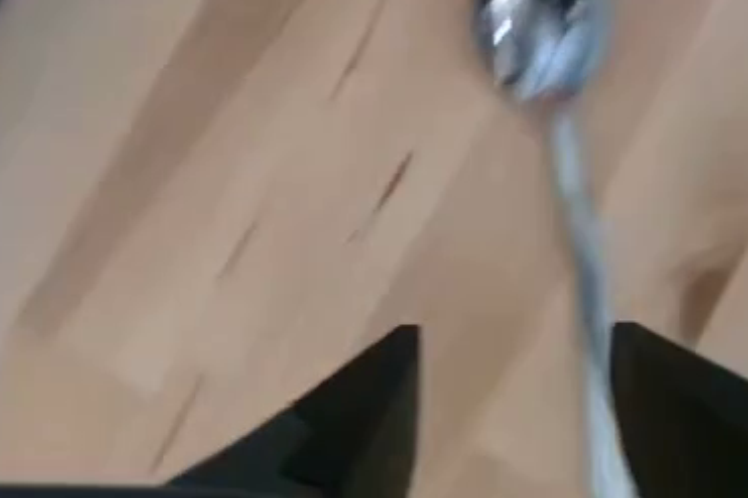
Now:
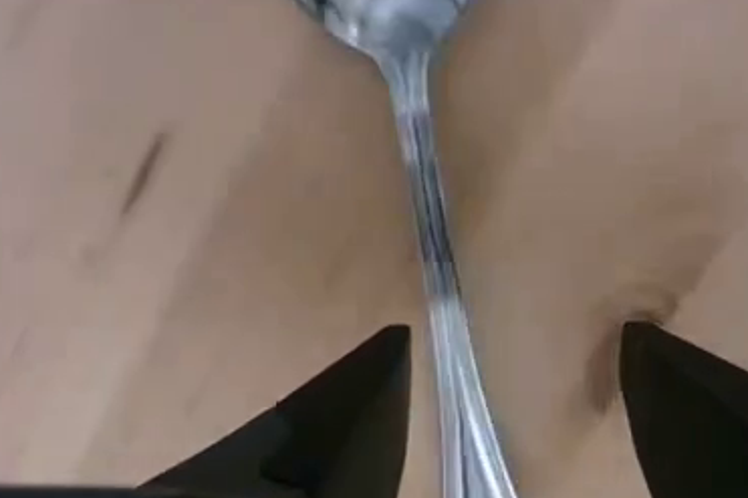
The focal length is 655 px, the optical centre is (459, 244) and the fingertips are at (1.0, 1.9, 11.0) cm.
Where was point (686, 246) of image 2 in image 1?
[736, 223]
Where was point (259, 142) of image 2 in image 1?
[464, 165]
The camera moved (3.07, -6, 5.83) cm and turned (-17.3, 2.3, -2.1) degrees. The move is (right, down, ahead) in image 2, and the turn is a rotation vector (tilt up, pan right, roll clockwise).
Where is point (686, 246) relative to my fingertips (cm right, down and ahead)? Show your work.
In image 1: (736, 223)
Lens distortion: small
Without the rotation = (736, 223) rotated by (17.3, -2.3, 2.1) degrees = (724, 29)
Shift in y = 29 - 246 = -217 px
Pixels from centre = 29 - 244 = -215 px
Depth = (focal length * move down - pixels from centre * move ahead) / shift = (655 * (-6) - (-215) * 5.83) / (-217) = (-3930 - (-1253.45)) / (-217) = -2676.55 / (-217) = 12.3 cm
Right of the camera = (x - centre x) * depth / focal length = (686 - 459) * 12.3 / 655 = 4.3 cm
Down from the camera = (y - centre y) * depth / focal length = (246 - 244) * 12.3 / 655 = 0.0 cm
From the fingertips = (right, down, depth) - fingertips = (4.3, 0.0, 12.3) - (1.0, 1.9, 11.0) = (3.3, -1.9, 1.3) cm
If I closed now, would that point be between the fingertips? no
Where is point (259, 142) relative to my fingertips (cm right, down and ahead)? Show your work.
In image 1: (464, 165)
Lens distortion: small
Without the rotation = (464, 165) rotated by (17.3, -2.3, 2.1) degrees = (444, -50)
Shift in y = -50 - 142 = -192 px
Pixels from centre = -50 - 244 = -294 px
Depth = (focal length * move down - pixels from centre * move ahead) / shift = (655 * (-6) - (-294) * 5.83) / (-192) = (-3930 - (-1714.02)) / (-192) = -2215.98 / (-192) = 11.5 cm
Right of the camera = (x - centre x) * depth / focal length = (259 - 459) * 11.5 / 655 = -3.5 cm
Down from the camera = (y - centre y) * depth / focal length = (142 - 244) * 11.5 / 655 = -1.8 cm
From the fingertips = (right, down, depth) - fingertips = (-3.5, -1.8, 11.5) - (1.0, 1.9, 11.0) = (-4.5, -3.7, 0.5) cm
If I closed now, would that point be between the fingertips? no
